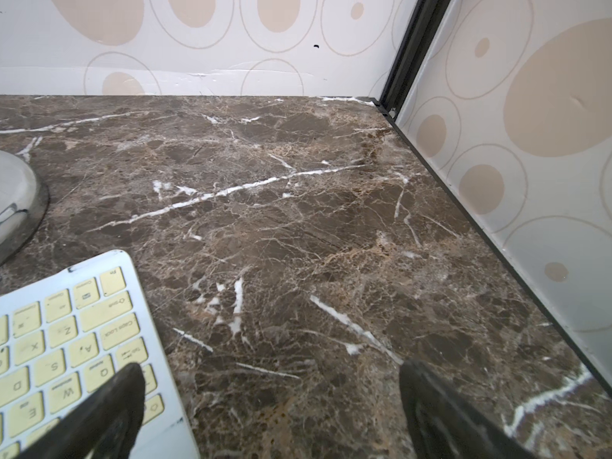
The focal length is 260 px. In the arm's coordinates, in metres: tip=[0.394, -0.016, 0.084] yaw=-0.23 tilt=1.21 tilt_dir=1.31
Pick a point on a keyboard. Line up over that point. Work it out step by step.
Keyboard: at (4, 366)
Spot straight below the gripper: (262, 411)
Error right in the picture ~ -0.146 m
Error up in the picture ~ 0.016 m
Picture right, in the arm's axes = (cos(yaw), sin(yaw)) = (cos(-0.23), sin(-0.23)) = (0.974, -0.228)
Picture up, in the arm's axes = (-sin(yaw), cos(yaw)) = (0.228, 0.974)
Move = error right * picture right + error up * picture up = -0.146 * (0.974, -0.228) + 0.016 * (0.228, 0.974) = (-0.139, 0.049) m
Target = tip + move = (0.394, -0.016) + (-0.139, 0.049) = (0.255, 0.033) m
Length of the move = sqrt((-0.139)**2 + 0.049**2) = 0.147 m
Lined up to begin with (within 0.02 m)? 0.147 >= 0.02, so no
